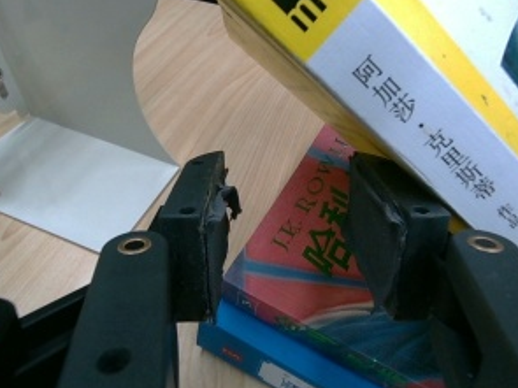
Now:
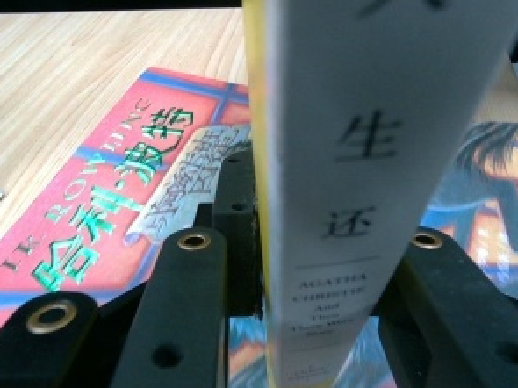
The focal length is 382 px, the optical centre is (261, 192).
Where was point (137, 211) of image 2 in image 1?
hidden
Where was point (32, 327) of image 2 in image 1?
on the gripper
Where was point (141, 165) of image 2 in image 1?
hidden
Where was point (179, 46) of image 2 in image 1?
hidden
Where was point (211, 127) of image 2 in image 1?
hidden
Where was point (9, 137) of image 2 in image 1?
[170, 114]
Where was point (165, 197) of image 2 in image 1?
hidden
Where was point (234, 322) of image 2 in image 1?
hidden
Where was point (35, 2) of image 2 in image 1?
out of view
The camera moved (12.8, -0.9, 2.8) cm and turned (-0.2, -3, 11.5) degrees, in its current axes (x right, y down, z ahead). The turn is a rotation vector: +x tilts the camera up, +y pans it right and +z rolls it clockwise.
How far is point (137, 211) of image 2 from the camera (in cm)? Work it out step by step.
In image 1: hidden, so can't triangulate
Depth ≈ 16.7 cm
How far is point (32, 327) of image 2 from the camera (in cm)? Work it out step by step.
In image 1: it moves with the camera, so can't triangulate
Depth ≈ 5.8 cm
